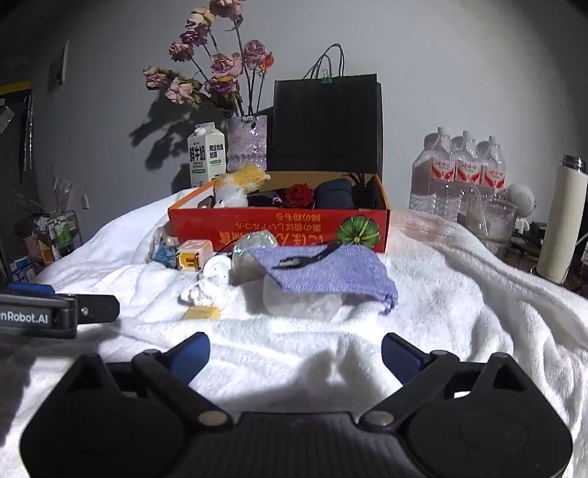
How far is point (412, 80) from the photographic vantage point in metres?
0.552

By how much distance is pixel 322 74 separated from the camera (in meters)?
0.638

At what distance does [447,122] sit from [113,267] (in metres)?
0.733

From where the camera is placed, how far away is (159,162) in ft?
3.208

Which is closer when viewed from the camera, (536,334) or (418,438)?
(418,438)

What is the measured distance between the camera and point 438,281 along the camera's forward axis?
11.48 inches

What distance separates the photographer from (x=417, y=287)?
0.293 meters

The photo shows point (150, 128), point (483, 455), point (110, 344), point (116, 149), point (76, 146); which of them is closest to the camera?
point (483, 455)

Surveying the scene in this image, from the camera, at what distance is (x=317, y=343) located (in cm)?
19.6

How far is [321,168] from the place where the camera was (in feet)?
2.012

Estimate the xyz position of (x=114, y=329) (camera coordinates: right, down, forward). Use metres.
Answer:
(-0.181, 0.085, 0.231)

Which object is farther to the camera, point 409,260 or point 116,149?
point 116,149

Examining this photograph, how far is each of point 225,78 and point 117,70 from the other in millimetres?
875

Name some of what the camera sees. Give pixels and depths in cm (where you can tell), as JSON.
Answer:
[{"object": "glass cup", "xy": [490, 223]}, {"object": "yellow-white cube", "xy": [194, 255], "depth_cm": 36.2}, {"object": "milk carton", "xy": [206, 155], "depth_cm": 65.8}, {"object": "purple cloth pouch", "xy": [326, 267], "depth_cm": 23.4}, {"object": "white figurine", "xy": [204, 293], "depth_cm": 26.2}, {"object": "white flask", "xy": [562, 219]}]

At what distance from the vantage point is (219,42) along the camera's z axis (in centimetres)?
71.2

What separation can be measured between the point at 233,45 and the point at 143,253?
684 millimetres

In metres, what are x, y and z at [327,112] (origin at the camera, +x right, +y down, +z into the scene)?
(0.072, -0.280, 0.576)

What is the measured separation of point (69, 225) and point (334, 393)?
6.143ft
